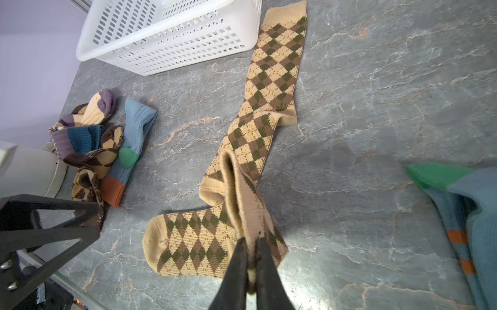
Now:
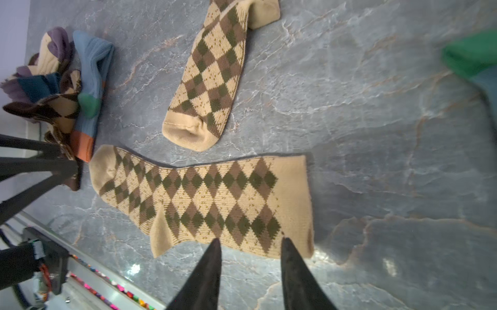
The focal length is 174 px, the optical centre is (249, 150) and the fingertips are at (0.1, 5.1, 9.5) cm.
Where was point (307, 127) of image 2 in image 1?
[317, 205]
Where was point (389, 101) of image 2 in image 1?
[374, 195]
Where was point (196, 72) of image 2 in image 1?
[230, 149]
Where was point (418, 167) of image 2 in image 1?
[397, 247]
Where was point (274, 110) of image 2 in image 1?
[291, 188]
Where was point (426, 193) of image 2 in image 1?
[405, 268]
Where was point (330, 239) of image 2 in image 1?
[337, 301]
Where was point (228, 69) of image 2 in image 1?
[257, 151]
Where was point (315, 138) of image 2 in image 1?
[323, 214]
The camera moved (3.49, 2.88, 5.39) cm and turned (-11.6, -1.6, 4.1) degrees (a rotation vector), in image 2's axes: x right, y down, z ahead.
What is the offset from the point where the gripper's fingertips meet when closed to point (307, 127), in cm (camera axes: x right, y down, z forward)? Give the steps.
Same point in image 1: (317, 205)
Lens distortion: small, but non-square pixels can throw off triangulation
Depth by eye ≈ 14.3 cm
Right of the camera = (x − centre x) × depth ÷ focal length = (307 − 249) × 14.3 ÷ 174 = 4.8 cm
Down from the camera = (y − centre y) × depth ÷ focal length = (127 − 150) × 14.3 ÷ 174 = -1.9 cm
From the fingertips = (right, down, depth) − fingertips = (4.8, -1.9, 14.3) − (0.1, 5.1, 9.5) = (4.7, -7.0, 4.8) cm
Is that point where the fingertips would close? no
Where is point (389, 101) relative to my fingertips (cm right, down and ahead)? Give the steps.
Same point in image 1: (374, 195)
Lens distortion: small, but non-square pixels can throw off triangulation
Depth by eye ≈ 12.0 cm
Right of the camera ≈ 9.6 cm
Down from the camera ≈ -3.2 cm
From the fingertips = (right, down, depth) − fingertips = (9.6, -3.2, 12.0) − (0.1, 5.1, 9.5) = (9.5, -8.3, 2.5) cm
Is that point where the fingertips would close? no
